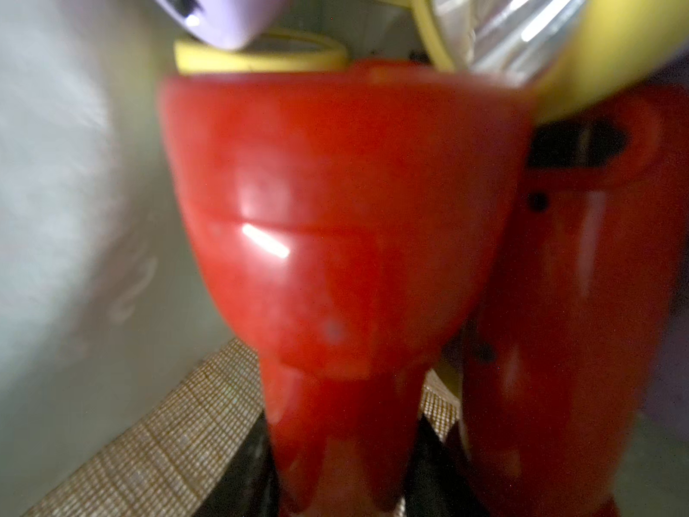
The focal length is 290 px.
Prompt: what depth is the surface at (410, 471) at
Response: 7.7 centimeters

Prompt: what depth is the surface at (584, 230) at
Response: 5.8 centimeters

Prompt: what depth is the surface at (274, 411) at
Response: 6.3 centimeters

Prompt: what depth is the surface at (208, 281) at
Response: 5.8 centimeters

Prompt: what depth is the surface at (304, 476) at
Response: 6.5 centimeters

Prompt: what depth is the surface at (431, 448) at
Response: 7.4 centimeters

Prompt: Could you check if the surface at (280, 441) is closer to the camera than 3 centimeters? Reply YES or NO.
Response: NO

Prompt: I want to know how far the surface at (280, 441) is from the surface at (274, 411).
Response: 0.7 centimeters

